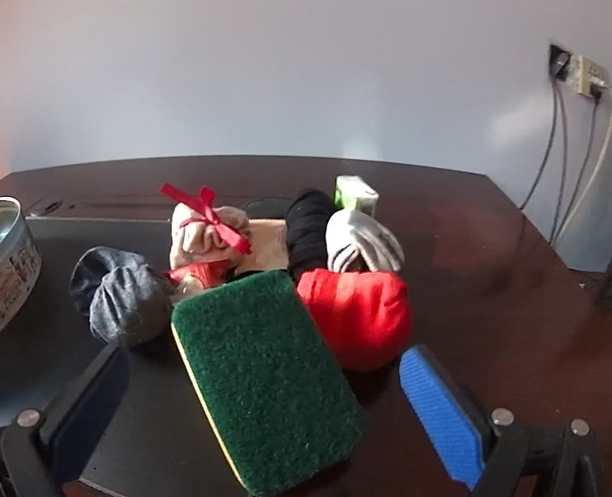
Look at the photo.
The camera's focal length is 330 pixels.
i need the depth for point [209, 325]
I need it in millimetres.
155 mm from the camera.
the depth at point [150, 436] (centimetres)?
Roughly 15.5 cm.
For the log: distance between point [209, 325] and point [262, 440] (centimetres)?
Just about 6.3 cm.
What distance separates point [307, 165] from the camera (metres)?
About 0.534 m.
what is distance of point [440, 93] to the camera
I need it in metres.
The camera is 0.490 m from point [440, 93].
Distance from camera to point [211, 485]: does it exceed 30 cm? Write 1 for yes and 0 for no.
0
